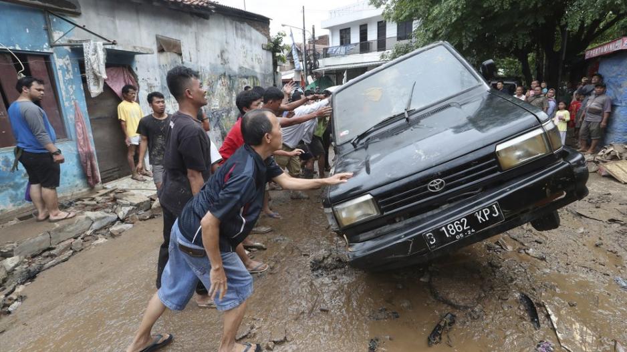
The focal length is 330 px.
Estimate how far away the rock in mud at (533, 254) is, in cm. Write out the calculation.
Edges: (523, 249), (546, 258)
Actual size: about 20.7 cm
Size in pixels = sqrt((546 - 523)^2 + (258 - 249)^2) = 25 px
Depth = focal length * actual size / size in pixels = 330 * 20.7 / 25 = 273.2 cm
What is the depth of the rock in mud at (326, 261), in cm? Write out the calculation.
Edges: (309, 267), (346, 261)
Actual size: about 34.7 cm
Size in pixels = sqrt((346 - 309)^2 + (267 - 261)^2) = 37 px
Depth = focal length * actual size / size in pixels = 330 * 34.7 / 37 = 309.5 cm
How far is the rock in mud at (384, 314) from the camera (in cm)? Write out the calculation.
Edges: (369, 316), (399, 313)
Actual size: about 20.5 cm
Size in pixels = sqrt((399 - 369)^2 + (316 - 313)^2) = 30 px
Depth = focal length * actual size / size in pixels = 330 * 20.5 / 30 = 225.5 cm
